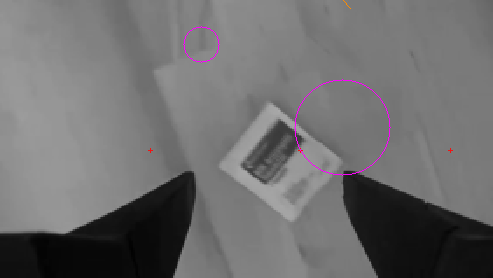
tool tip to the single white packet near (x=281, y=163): 4cm
